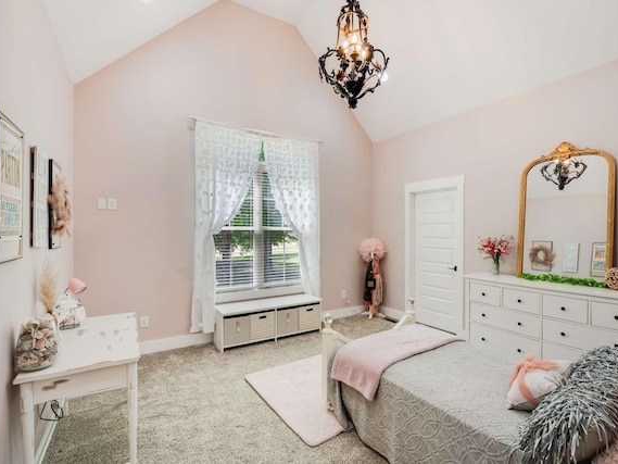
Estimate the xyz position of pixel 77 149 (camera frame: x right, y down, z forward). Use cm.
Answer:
(-229, -82, 317)

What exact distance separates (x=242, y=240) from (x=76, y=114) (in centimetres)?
214

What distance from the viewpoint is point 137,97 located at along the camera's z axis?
11.2ft

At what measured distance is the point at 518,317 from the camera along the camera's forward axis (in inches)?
116

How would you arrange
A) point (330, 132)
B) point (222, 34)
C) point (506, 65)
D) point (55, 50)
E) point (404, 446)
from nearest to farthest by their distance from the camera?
point (404, 446), point (55, 50), point (506, 65), point (222, 34), point (330, 132)

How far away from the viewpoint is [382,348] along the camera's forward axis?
2080 mm

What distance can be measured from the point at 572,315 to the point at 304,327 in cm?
280

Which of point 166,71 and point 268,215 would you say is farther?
point 268,215

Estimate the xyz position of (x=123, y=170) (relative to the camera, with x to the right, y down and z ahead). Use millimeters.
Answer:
(-1961, -657, 3376)

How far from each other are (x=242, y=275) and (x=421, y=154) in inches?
118

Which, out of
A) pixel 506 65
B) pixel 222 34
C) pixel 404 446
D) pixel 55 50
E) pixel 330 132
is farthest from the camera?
pixel 330 132

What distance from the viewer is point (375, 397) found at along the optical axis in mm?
1860

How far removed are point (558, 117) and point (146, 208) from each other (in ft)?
14.4

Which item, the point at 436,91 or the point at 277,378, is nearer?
the point at 277,378

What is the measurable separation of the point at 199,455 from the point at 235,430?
11.3 inches

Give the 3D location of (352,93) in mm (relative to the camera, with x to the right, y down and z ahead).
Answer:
(283, -891, 2011)

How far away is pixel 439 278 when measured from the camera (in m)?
4.27

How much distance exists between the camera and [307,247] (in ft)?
14.7

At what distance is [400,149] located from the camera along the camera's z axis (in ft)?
15.5

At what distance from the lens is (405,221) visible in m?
4.61

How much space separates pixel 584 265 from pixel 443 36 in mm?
2713

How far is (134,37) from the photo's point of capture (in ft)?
10.2

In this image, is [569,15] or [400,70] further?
[400,70]
